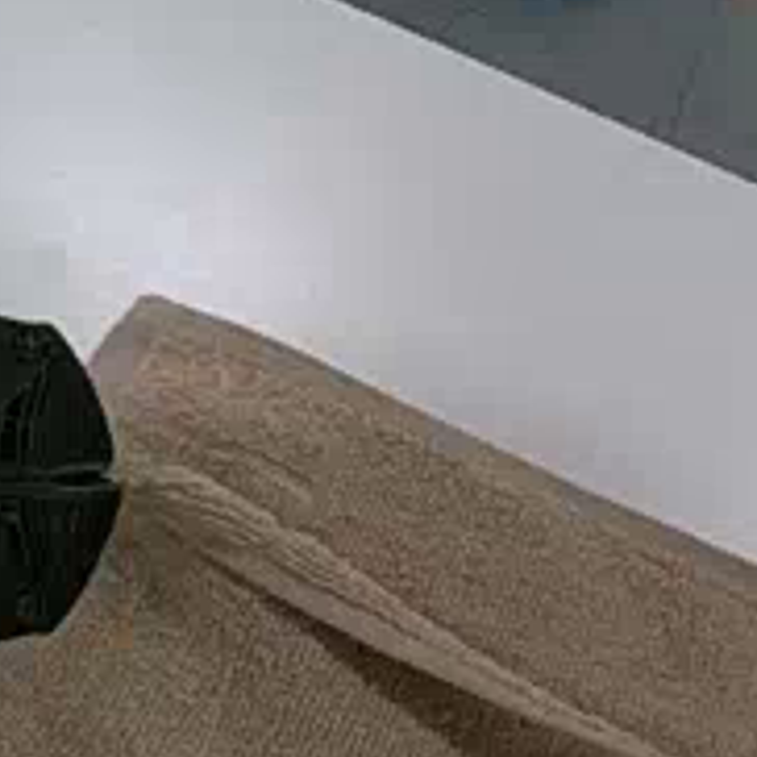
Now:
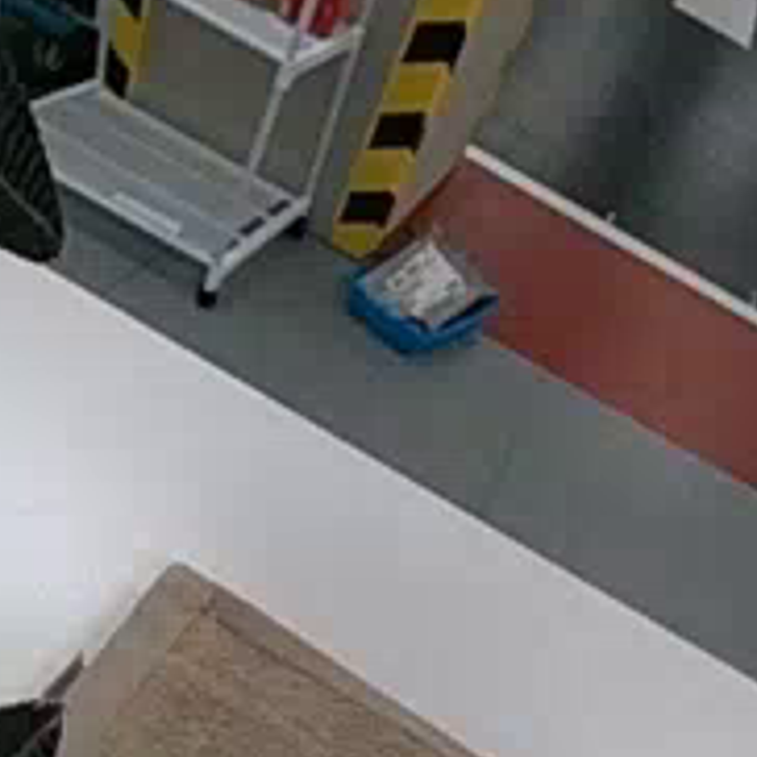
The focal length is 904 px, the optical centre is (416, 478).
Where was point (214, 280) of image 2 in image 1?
out of view
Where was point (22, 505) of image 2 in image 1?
[173, 196]
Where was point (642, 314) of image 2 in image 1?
out of view
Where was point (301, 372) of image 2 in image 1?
[442, 32]
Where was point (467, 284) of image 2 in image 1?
out of view
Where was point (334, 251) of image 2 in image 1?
out of view
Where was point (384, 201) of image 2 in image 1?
out of view
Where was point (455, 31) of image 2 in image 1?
out of view
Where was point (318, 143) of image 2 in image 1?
out of view
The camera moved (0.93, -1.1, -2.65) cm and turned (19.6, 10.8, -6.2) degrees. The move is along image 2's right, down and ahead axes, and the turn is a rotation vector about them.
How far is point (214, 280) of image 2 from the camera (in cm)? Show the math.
In image 1: out of view, so can't triangulate
Depth ≈ 169.4 cm
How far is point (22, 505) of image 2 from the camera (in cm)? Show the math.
In image 1: (173, 196)
Lens distortion: small
With the camera's turn undone = (173, 196) rotated by (-19.6, -10.8, 6.2) degrees = (12, 472)
Disparity in y = 472 - 505 = -33 px
Pixels from centre = 472 - 478 = -6 px
Depth = (focal length * move down - pixels from centre * move ahead) / disparity = (904 * (-1.1) - (-6) * (-2.65)) / (-33) = (-994.4 - 15.9) / (-33) = -1010.3 / (-33) = 30.6 cm
